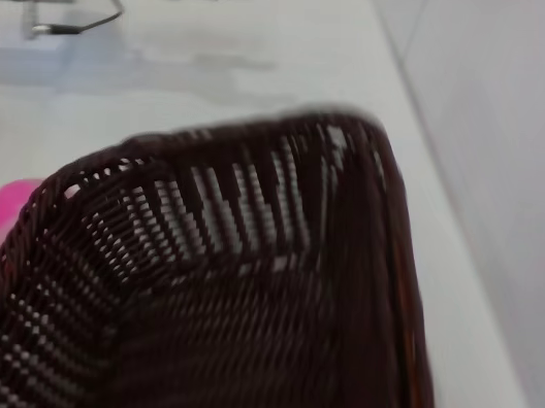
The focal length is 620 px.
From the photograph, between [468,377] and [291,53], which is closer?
[468,377]

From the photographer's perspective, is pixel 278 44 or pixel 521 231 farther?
pixel 278 44

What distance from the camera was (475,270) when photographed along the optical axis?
1.645ft

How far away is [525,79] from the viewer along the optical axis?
44.8cm

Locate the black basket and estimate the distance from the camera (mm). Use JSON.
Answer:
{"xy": [232, 310], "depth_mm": 445}

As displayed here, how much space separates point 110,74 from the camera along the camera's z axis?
2.062ft

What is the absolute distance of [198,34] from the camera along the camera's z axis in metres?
0.705

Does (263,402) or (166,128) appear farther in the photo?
(166,128)

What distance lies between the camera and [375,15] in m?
0.799

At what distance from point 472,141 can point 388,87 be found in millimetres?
184

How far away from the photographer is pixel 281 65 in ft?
2.242

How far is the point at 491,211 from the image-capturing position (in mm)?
483

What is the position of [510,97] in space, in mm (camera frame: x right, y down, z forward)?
(176, -79, 468)

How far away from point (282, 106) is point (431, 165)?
158 mm

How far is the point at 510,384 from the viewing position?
44.2 centimetres

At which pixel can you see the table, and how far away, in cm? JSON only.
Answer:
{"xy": [232, 62], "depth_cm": 67.4}

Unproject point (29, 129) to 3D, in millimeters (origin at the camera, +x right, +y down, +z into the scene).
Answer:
(-217, -67, 557)

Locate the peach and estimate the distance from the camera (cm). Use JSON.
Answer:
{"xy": [4, 214], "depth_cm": 44.3}

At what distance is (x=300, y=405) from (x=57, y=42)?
1.528ft

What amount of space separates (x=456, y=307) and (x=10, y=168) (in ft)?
1.232
